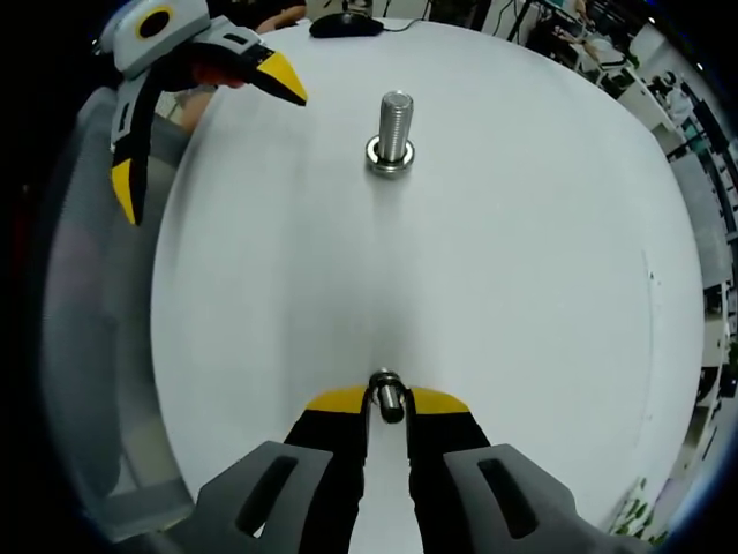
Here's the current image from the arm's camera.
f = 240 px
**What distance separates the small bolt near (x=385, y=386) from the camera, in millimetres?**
approximately 125 mm

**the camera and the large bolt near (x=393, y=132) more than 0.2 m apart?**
no

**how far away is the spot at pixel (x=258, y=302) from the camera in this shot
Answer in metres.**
approximately 0.16 m

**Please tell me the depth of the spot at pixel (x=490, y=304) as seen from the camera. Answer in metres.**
approximately 0.16 m

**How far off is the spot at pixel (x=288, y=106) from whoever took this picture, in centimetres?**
approximately 19 cm

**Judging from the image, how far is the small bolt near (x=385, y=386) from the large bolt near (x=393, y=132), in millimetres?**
approximately 148 mm

